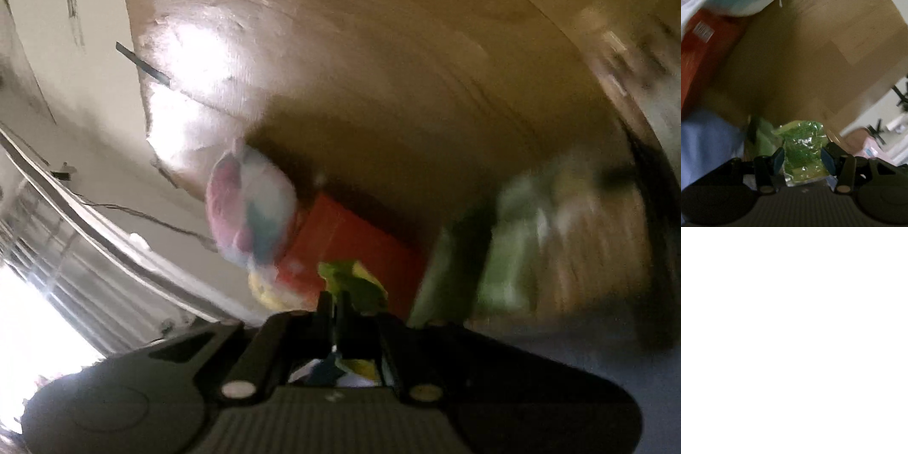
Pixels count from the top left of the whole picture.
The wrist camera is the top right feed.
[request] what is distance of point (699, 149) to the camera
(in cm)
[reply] 18.0 centimetres
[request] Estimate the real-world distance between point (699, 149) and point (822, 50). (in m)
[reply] 0.322 metres
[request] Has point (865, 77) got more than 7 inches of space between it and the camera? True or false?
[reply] True
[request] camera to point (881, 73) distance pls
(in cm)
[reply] 30.0 centimetres
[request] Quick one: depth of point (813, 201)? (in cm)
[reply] 4.8 centimetres
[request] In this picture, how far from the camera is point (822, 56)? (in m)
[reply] 0.271 metres
